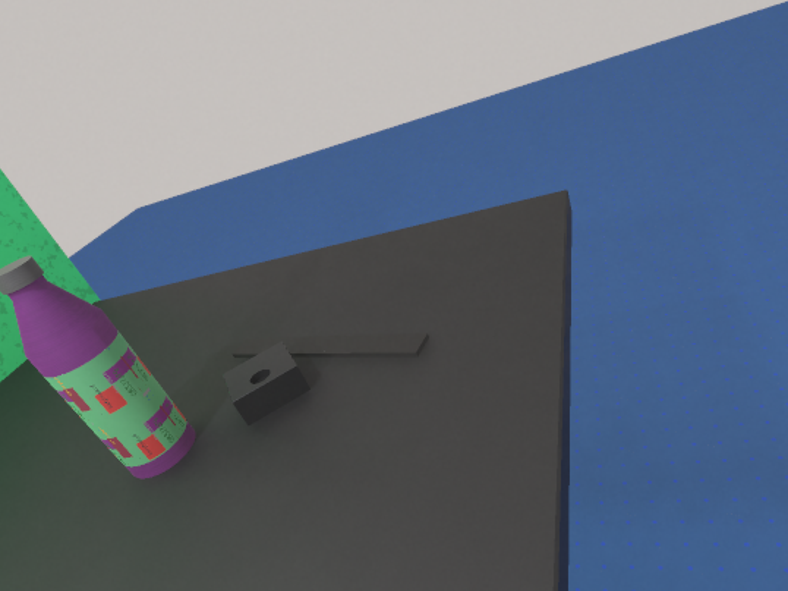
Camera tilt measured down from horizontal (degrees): 27
